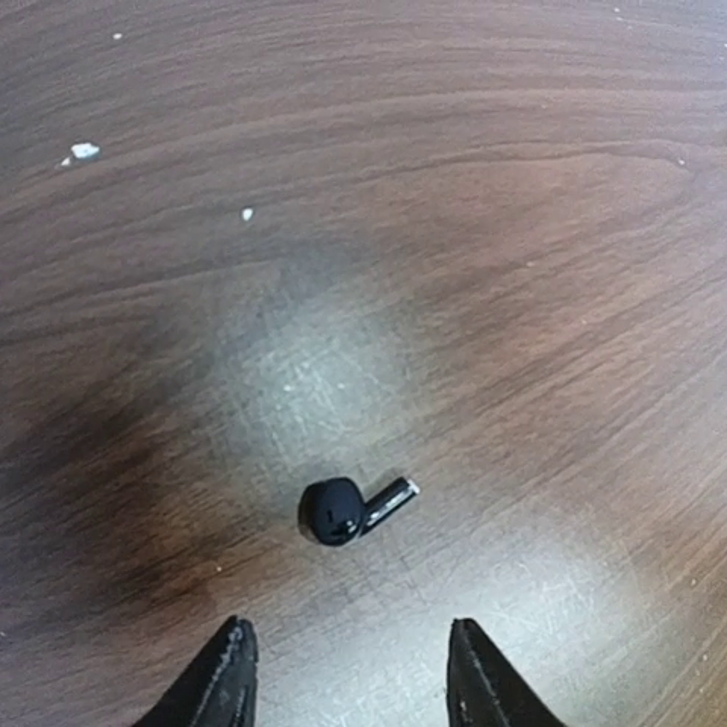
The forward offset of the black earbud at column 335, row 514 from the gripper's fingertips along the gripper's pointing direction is 3.8 cm.
